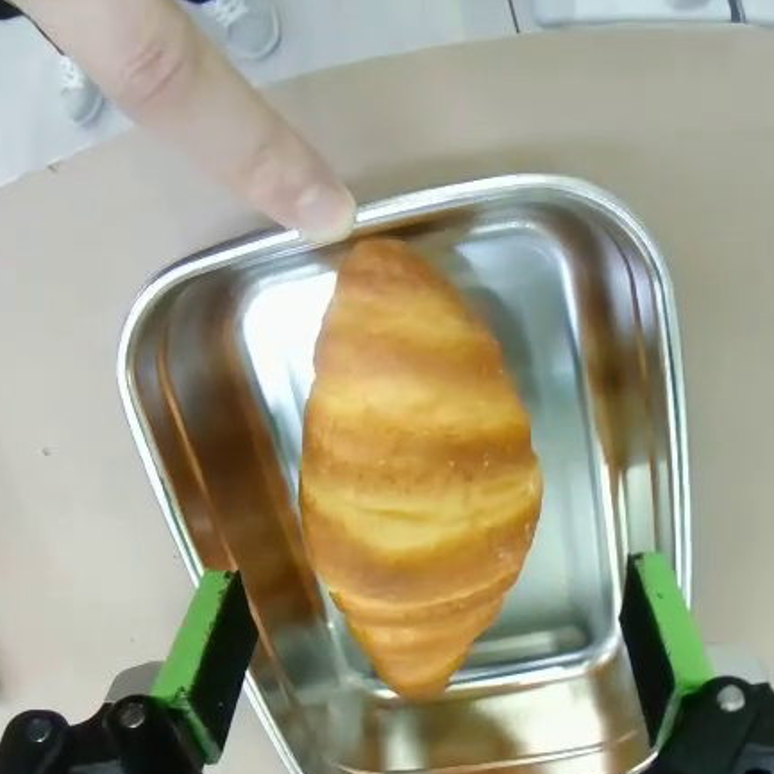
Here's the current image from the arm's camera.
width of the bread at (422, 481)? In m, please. 0.062 m.
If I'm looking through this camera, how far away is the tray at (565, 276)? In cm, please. 18.1 cm.
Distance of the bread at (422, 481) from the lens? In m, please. 0.154 m.
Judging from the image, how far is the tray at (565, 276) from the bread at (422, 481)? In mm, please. 76 mm.
